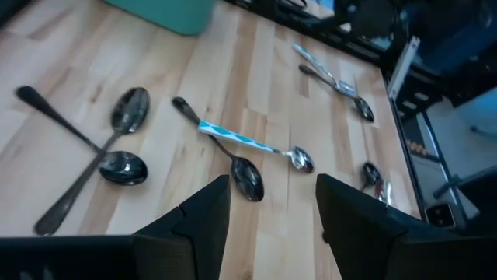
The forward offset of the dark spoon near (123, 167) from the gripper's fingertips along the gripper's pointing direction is 16.3 cm.
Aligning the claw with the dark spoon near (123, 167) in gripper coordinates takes 15.7 cm to the left and 7.0 cm down.
